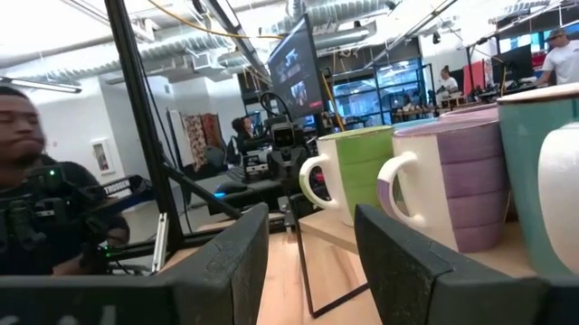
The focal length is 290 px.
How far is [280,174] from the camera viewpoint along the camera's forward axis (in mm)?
585

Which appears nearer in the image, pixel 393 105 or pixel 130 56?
pixel 130 56

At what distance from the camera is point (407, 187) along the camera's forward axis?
236 mm

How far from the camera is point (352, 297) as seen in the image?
0.443m

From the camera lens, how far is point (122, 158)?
15.098ft

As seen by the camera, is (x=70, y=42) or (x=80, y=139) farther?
(x=80, y=139)

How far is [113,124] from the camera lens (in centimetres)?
455.5

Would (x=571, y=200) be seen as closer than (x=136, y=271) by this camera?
Yes

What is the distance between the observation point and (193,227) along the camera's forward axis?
2.921 ft

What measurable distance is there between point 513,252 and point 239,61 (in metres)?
5.101

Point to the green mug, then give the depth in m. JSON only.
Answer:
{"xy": [357, 176], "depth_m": 0.308}

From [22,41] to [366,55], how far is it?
4.905 metres

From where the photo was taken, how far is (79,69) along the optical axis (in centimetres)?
402.9

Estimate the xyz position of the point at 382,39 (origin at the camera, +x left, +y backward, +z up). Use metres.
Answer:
(-1.587, -4.857, 2.090)

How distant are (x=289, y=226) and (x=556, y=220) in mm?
642

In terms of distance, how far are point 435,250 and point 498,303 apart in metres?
0.024

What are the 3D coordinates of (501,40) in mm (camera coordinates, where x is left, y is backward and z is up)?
(-3317, -4479, 1925)

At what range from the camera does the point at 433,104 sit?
16.184 ft

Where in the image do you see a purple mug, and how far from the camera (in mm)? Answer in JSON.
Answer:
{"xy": [452, 184], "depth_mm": 214}
